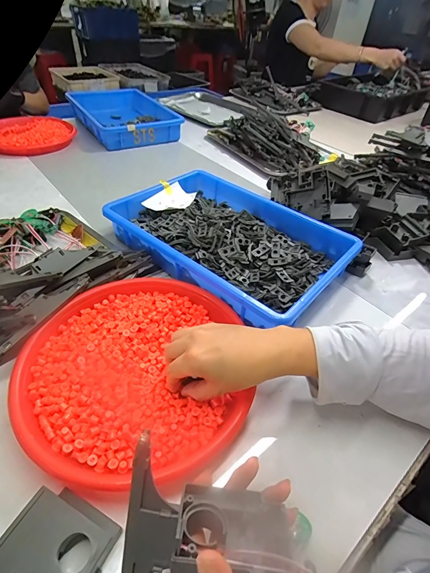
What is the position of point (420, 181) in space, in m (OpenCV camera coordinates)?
(0.472, -0.242, 0.716)

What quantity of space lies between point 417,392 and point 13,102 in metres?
1.355

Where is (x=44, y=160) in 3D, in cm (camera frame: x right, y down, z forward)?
(-42.5, -31.4, 77.9)

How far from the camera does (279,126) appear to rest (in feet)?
2.620

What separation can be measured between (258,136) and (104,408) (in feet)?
2.513

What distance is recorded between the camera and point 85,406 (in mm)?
319

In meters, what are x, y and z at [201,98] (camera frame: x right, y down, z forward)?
(-0.057, -0.799, 1.325)

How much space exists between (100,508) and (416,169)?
0.840 meters

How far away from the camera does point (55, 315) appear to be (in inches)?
15.11

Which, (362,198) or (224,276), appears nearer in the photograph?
(224,276)

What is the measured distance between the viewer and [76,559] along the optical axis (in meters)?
0.247

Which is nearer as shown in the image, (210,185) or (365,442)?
(365,442)

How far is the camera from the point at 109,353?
36.2 cm

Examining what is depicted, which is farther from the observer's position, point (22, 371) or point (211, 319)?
point (211, 319)

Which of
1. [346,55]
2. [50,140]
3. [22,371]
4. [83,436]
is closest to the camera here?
[83,436]

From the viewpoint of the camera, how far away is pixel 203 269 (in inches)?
16.51

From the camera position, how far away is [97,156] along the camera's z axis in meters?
0.822

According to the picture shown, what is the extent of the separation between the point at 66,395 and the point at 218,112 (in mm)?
1179

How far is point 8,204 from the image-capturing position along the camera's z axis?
621 millimetres

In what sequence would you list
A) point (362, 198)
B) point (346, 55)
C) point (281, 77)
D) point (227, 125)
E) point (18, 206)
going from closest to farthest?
point (362, 198), point (18, 206), point (227, 125), point (346, 55), point (281, 77)

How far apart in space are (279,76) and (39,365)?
7.490ft

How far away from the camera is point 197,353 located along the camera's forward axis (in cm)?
29.7

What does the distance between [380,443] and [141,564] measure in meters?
0.269
